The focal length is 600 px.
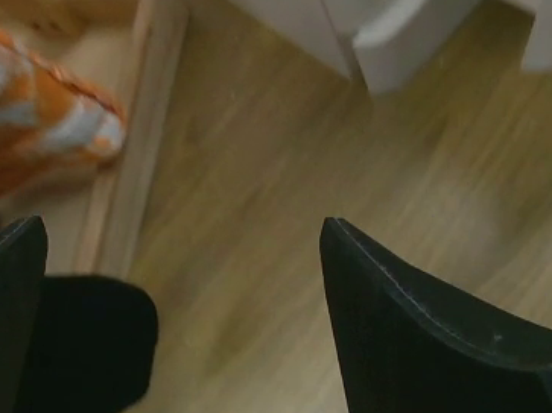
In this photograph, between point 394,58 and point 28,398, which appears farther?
point 394,58

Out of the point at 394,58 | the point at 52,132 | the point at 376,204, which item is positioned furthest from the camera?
the point at 376,204

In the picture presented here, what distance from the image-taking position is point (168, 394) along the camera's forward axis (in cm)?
41.7

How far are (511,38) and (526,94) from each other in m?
0.041

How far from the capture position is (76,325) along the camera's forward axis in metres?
0.293

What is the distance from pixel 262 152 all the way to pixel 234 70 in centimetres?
7.2

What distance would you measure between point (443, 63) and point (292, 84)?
0.105m

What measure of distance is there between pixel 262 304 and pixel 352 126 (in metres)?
0.137

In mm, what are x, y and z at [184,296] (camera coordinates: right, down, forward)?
(-66, 64, 429)

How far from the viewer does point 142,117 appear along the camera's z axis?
1.416 feet

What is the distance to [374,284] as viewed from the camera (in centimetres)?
10.8

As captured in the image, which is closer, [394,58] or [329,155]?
[394,58]

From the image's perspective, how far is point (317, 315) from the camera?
40.1 cm

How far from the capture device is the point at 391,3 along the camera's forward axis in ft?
1.117

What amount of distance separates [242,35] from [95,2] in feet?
0.403

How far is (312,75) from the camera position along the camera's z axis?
1.435 feet

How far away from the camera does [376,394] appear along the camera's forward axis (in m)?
0.110

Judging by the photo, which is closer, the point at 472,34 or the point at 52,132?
the point at 52,132

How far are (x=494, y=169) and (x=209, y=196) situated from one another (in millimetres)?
194

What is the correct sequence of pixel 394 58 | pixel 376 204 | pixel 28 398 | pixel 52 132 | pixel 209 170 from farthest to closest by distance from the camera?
pixel 209 170
pixel 376 204
pixel 394 58
pixel 52 132
pixel 28 398

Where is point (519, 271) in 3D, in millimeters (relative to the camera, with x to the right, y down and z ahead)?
(143, 37, 375)

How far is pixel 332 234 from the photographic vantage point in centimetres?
14.2

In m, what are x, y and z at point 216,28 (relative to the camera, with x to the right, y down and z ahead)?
(-0.048, -0.144, 0.469)
